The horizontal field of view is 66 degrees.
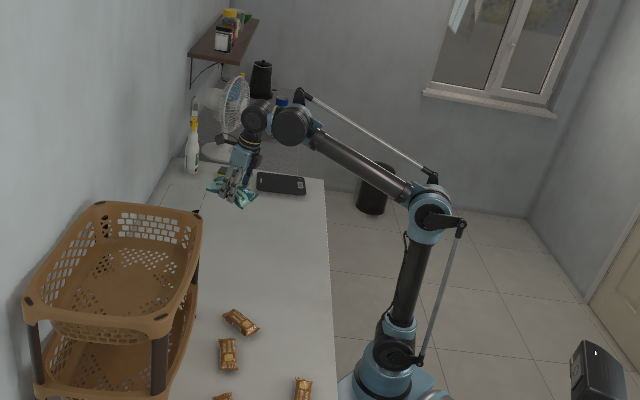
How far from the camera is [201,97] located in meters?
2.839

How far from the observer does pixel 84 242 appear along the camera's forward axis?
117.6 centimetres

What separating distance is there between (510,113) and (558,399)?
2178 mm

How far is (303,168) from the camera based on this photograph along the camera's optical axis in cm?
409.8

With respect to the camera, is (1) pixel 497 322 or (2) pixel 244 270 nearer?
(2) pixel 244 270

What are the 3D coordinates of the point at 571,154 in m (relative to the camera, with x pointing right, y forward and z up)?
(1.970, 3.872, 0.356)

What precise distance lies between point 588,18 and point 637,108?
0.827m

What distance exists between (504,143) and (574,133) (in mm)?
518

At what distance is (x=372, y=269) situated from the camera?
130.98 inches

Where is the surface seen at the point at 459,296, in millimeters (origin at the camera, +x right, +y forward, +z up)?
(915, 3243, -633)

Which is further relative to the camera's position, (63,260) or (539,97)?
(539,97)

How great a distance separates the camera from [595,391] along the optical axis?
2.948ft

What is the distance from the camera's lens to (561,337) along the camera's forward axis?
10.070 ft

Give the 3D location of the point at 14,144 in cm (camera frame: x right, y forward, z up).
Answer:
(-53.3, 86.2, 9.7)

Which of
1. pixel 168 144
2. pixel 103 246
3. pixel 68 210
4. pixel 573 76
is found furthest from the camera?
pixel 573 76

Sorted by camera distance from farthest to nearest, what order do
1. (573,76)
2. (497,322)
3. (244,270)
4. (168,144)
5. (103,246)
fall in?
(573,76), (497,322), (168,144), (244,270), (103,246)

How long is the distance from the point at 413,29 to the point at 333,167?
4.050 feet

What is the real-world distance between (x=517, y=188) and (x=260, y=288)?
3.283 meters

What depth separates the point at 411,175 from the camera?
13.631 ft

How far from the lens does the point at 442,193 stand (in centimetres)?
133.4

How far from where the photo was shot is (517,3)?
3581mm

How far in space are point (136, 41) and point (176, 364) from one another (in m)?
0.940

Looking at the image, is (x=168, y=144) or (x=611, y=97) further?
(x=611, y=97)
